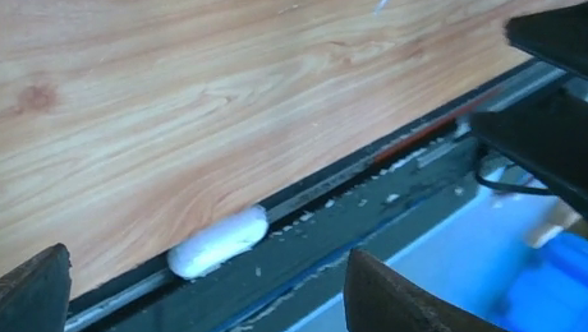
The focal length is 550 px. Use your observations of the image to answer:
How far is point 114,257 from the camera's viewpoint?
0.903ft

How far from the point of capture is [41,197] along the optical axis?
226 millimetres

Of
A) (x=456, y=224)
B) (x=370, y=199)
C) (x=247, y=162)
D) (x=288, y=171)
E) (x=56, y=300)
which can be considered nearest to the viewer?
(x=56, y=300)

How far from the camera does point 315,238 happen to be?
1.366ft

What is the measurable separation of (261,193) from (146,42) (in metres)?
0.138

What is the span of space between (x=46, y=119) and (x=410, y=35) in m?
0.241

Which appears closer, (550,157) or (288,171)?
(550,157)

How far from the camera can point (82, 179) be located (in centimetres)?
23.7

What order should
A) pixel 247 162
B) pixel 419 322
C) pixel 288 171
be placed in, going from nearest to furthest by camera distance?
pixel 419 322 < pixel 247 162 < pixel 288 171

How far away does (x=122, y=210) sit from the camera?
263 millimetres

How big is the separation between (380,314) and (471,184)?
0.481 meters

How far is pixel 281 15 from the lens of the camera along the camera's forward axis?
277 mm

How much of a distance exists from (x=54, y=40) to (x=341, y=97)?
0.191m

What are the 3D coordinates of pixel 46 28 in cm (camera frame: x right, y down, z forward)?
(-9.0, -5.0, 19.3)

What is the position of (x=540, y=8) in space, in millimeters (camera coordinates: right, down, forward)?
(195, -126, 483)

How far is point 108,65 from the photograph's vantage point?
21.9 cm

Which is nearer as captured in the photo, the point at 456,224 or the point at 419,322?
the point at 419,322

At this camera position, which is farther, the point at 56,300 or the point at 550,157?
the point at 550,157

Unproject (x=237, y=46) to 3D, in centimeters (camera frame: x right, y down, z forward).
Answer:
(-2.8, -5.7, 26.6)

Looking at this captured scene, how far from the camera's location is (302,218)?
390mm

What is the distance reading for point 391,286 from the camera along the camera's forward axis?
0.115 meters

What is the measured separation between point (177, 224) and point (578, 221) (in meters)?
0.830

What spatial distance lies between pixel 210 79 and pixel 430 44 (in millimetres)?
185
